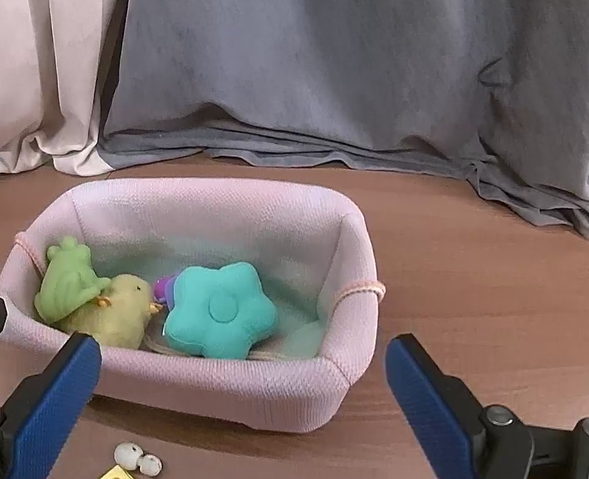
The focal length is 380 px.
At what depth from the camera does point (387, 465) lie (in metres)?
0.22

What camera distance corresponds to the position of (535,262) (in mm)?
374

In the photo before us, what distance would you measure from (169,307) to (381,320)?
0.18 m

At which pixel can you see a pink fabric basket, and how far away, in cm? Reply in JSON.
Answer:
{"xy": [205, 393], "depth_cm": 16.3}

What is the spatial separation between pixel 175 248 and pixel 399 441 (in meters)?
0.22

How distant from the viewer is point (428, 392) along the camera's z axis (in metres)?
0.09

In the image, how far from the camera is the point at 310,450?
0.23 m

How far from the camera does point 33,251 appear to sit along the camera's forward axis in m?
0.21

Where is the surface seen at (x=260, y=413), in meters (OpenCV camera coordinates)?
(-0.017, 0.100, 0.198)

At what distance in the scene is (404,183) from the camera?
1.577ft

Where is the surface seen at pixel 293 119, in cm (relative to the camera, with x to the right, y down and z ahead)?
(0.1, -15.5, 47.3)

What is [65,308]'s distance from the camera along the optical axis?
0.648 feet

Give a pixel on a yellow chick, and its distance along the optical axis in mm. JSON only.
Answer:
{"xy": [123, 310], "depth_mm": 229}

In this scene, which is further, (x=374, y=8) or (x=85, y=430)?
(x=374, y=8)

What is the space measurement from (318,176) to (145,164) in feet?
0.80

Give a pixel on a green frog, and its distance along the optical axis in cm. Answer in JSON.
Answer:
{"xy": [68, 279], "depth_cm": 20.2}

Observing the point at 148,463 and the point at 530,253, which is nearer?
the point at 148,463

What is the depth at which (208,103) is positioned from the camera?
0.42m

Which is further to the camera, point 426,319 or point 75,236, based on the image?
point 426,319

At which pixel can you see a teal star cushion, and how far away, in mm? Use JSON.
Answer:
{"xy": [220, 310], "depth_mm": 244}

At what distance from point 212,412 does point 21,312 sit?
136 millimetres
